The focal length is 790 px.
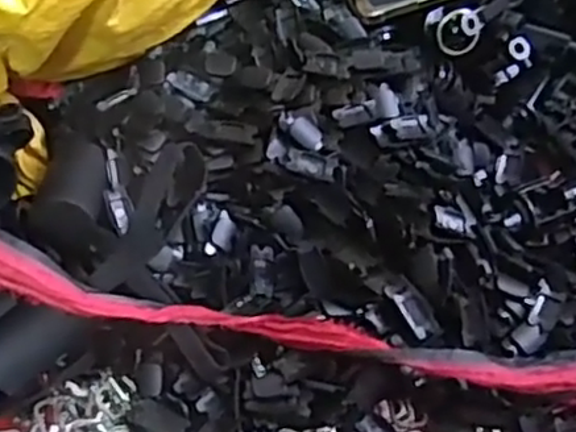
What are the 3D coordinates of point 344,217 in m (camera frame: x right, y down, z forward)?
(0.027, 0.001, 0.380)

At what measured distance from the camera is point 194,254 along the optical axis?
15.18 inches

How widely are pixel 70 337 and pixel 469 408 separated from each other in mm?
195

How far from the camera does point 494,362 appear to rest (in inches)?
14.15

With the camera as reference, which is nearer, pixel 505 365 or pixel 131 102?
pixel 505 365

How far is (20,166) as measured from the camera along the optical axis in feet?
1.307

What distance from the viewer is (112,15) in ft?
1.102

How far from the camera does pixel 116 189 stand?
1.265 ft

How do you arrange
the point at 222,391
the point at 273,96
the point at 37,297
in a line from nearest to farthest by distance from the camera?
the point at 37,297 < the point at 222,391 < the point at 273,96

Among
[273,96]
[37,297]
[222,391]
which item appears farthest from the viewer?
[273,96]

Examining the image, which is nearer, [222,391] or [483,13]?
[222,391]

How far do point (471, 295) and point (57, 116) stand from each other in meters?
0.240

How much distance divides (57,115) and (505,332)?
0.262m

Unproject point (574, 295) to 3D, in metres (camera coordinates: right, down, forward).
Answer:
(0.140, 0.039, 0.388)

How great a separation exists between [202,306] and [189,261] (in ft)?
0.088

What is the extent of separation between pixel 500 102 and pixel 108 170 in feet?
0.748

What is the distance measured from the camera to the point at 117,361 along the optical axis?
1.211ft

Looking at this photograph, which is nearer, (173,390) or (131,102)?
(173,390)

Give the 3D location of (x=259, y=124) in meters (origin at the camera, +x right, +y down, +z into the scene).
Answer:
(-0.015, -0.046, 0.394)

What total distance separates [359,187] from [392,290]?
5.3cm

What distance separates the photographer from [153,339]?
1.224 feet

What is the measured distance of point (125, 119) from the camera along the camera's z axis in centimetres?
40.3

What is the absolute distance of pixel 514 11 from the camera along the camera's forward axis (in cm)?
43.8
